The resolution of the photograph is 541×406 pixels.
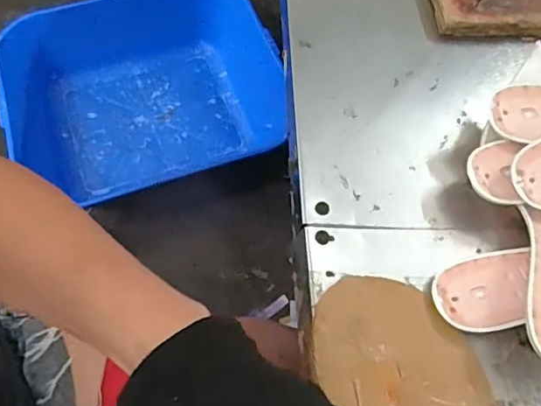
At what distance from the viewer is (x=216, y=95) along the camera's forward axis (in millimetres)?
1270

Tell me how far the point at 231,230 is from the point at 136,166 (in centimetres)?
27.3

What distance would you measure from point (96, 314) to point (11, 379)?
219mm

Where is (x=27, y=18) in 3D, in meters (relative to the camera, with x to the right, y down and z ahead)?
(-0.581, -0.438, 1.140)

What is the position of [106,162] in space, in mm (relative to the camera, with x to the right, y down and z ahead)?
(-390, -99, 1180)

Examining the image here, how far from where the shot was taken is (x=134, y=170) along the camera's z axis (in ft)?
3.876

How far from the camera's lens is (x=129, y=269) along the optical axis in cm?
26.1

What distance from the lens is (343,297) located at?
1.184 feet

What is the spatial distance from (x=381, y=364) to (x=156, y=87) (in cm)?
105.8

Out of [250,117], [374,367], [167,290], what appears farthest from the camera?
[250,117]

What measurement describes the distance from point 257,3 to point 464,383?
1.325 metres

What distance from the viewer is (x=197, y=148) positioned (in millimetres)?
1217

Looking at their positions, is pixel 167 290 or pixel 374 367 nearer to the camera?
pixel 167 290

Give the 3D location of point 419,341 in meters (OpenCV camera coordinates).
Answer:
(0.093, 0.085, 0.355)

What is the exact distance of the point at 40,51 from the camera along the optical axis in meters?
1.189

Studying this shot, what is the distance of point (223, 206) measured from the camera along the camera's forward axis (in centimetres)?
112.5

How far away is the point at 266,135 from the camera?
1.216 m

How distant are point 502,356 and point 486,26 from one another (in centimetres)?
27.8

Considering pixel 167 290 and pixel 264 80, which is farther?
pixel 264 80

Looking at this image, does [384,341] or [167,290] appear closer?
[167,290]

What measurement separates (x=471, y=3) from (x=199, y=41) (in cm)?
91.9

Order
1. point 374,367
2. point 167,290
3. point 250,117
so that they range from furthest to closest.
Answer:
point 250,117 → point 374,367 → point 167,290

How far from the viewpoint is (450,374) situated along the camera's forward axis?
1.137ft
